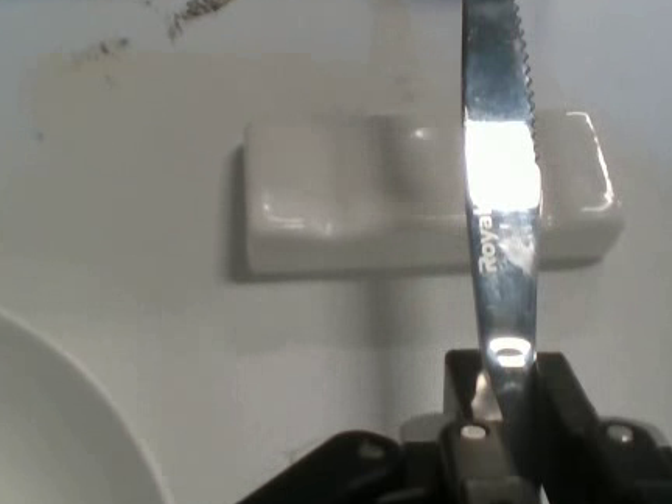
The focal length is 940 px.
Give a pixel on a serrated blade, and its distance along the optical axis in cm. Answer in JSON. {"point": [495, 143], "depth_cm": 19.1}
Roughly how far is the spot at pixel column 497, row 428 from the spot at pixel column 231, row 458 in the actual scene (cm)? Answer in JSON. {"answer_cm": 11.3}
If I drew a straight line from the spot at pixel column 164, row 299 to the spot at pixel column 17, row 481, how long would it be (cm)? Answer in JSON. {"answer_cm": 6.0}
